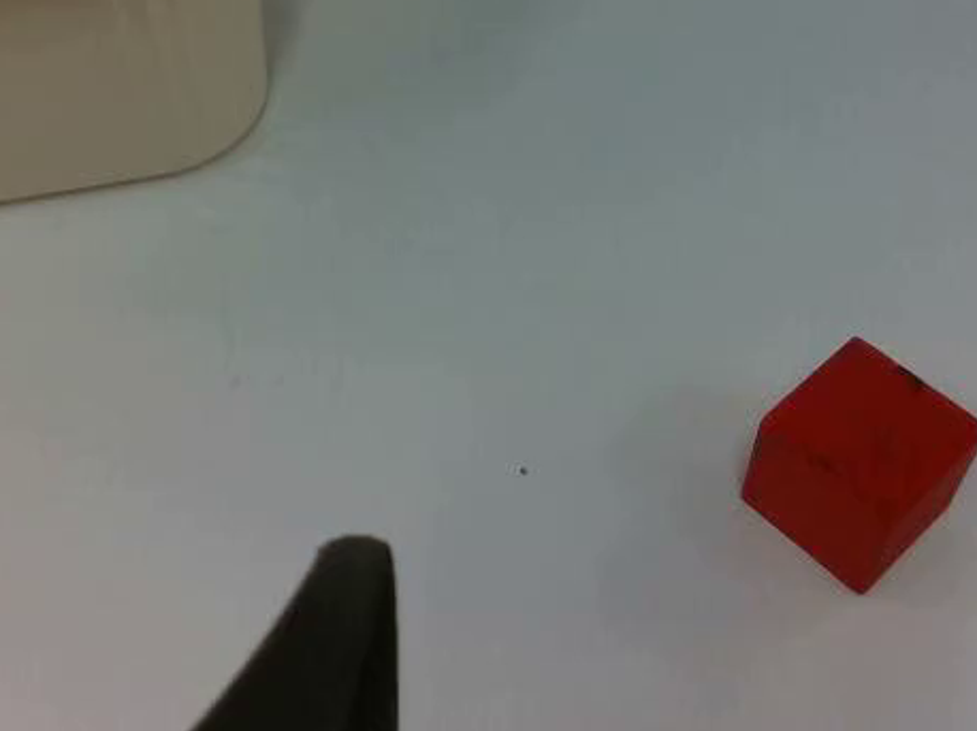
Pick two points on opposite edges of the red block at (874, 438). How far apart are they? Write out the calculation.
Real size ≈ 6.7 cm
Edge pixels: (789, 540), (923, 382)
Apparent size = √((923 - 789)² + (540 - 382)²) = 207 px
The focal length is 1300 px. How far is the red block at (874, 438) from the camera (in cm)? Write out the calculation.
Distance from the camera = focal length · real size / apparent size = 1300 · 6.7 / 207 = 42.1 cm
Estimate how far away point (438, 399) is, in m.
0.472
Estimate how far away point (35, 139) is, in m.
0.513
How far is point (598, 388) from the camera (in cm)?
47.2
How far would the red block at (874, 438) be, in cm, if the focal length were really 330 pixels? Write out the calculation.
Distance from the camera = focal length · real size / apparent size = 330 · 6.7 / 207 = 10.7 cm
